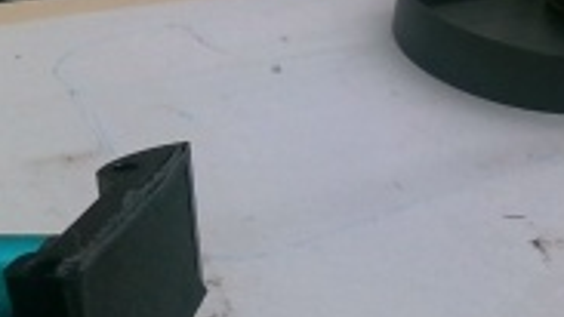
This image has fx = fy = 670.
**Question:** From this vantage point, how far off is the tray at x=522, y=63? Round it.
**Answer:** 30 centimeters

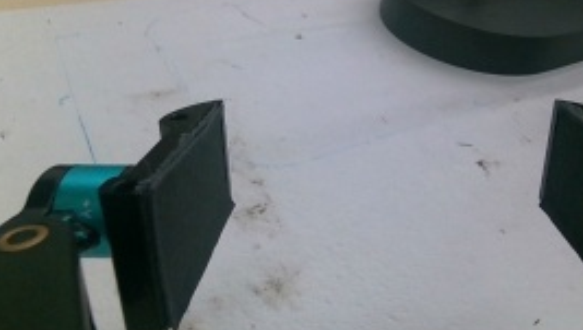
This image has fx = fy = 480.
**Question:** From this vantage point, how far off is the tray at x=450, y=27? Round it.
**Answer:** 29 centimeters

